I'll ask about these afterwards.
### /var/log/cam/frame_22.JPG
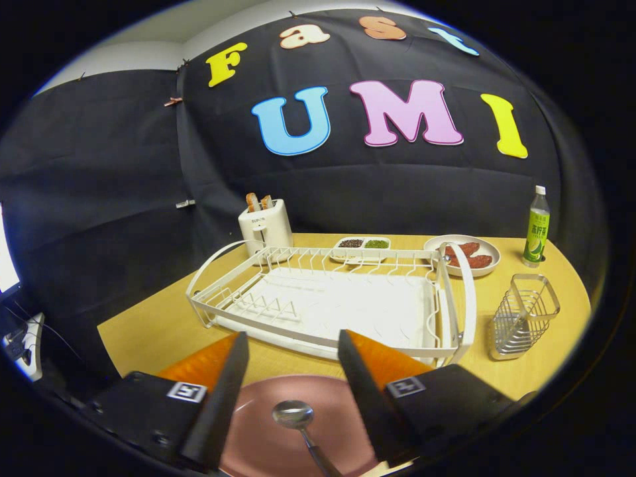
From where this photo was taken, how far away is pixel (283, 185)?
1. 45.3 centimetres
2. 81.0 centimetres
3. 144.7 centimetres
2.
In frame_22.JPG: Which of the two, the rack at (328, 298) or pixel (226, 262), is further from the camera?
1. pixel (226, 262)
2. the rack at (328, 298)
1.
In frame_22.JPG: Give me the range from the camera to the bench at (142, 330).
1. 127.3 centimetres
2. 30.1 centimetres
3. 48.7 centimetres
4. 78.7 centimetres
2.
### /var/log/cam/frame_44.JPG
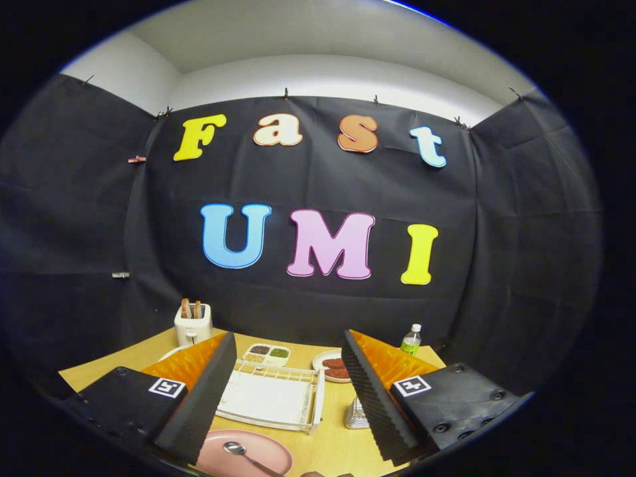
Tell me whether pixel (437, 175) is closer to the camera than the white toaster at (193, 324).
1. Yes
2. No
2.
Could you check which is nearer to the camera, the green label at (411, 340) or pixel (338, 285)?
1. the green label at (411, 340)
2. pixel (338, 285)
1.
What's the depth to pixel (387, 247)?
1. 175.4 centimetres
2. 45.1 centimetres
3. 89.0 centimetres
3.
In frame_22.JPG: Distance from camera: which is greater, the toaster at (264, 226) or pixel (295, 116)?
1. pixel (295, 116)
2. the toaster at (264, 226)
1.
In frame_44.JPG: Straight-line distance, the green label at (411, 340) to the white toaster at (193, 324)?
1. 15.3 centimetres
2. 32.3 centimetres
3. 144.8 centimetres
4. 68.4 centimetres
4.
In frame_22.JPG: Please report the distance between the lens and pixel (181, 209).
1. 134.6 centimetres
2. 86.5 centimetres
2.
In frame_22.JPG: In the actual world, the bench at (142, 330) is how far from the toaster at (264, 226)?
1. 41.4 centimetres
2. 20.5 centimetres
1.
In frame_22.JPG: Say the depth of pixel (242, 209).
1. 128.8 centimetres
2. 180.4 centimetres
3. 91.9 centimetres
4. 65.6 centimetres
3.
